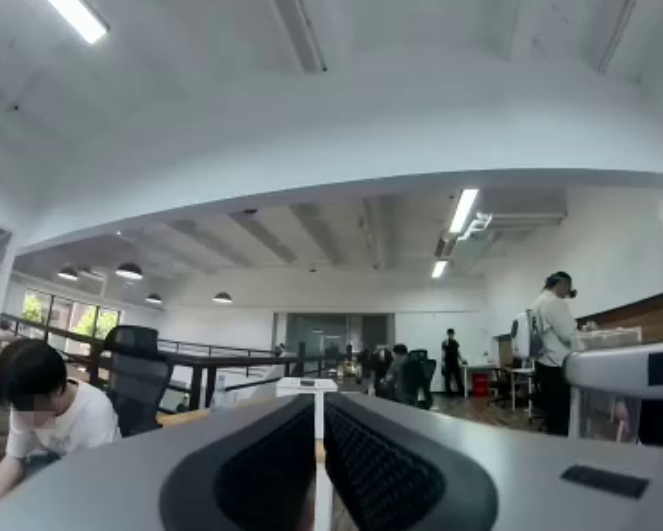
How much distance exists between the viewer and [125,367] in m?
1.25

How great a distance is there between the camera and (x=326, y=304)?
259.26 inches

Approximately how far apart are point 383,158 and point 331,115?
62.6 centimetres

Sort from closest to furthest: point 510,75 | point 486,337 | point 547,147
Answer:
point 547,147, point 510,75, point 486,337

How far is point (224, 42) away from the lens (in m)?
1.98

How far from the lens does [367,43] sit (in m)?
1.97

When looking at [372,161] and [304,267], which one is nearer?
[372,161]

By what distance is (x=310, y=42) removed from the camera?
184.1cm

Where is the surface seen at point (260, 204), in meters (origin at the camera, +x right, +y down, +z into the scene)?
(-0.538, -0.461, 1.968)

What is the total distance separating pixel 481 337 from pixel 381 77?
19.398 feet

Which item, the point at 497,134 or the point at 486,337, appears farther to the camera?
the point at 486,337

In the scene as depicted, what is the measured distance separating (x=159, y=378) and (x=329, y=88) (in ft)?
8.06

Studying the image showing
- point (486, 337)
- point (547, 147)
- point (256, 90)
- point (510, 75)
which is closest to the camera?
point (547, 147)

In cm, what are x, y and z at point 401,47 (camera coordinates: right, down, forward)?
(64.0, -193.6, 199.2)

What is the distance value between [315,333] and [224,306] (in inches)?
99.16

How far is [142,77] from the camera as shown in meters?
2.21

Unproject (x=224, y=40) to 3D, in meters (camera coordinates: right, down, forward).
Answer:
(-0.974, -2.110, 1.972)

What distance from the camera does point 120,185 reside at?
2.45m

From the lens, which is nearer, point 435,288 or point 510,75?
point 510,75

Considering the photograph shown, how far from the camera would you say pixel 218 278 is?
23.706 ft

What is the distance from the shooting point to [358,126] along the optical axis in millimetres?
1838

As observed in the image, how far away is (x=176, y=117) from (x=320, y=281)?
4.95 metres

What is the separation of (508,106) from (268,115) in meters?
1.90
